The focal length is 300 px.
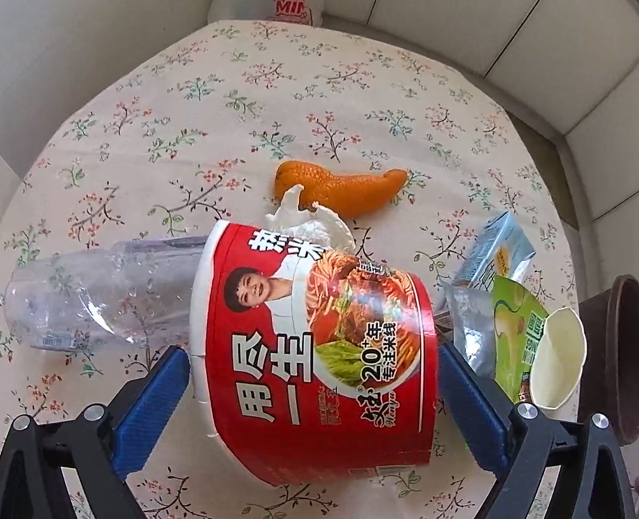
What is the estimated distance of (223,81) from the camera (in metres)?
0.263

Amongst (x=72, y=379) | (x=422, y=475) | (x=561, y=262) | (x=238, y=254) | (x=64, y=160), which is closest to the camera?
(x=238, y=254)

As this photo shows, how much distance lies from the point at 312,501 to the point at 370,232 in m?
0.201

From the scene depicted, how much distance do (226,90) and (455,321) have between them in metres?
0.283

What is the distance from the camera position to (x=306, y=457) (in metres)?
0.096

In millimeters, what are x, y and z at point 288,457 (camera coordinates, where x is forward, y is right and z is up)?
(97, -11, -75)

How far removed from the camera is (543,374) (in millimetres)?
178

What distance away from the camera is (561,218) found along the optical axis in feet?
2.352

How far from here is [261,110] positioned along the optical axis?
255mm

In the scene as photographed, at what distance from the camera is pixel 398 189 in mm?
232

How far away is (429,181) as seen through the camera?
26.1cm

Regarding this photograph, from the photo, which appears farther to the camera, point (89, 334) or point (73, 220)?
point (73, 220)

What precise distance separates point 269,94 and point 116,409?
0.287 metres

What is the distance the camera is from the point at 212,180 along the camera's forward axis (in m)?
0.218

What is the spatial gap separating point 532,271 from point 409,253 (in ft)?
0.506

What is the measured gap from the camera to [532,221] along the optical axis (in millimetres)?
284

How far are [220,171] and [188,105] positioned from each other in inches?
3.71

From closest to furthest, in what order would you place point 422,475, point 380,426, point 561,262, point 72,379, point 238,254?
1. point 380,426
2. point 238,254
3. point 72,379
4. point 422,475
5. point 561,262

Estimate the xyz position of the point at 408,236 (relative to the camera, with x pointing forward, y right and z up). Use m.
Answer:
(0.236, 0.072, 0.019)

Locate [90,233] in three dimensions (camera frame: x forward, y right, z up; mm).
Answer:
(182, -174, 21)

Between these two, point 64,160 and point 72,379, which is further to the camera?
point 64,160

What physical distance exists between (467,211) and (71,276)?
342 mm

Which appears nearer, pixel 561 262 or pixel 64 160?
pixel 64 160
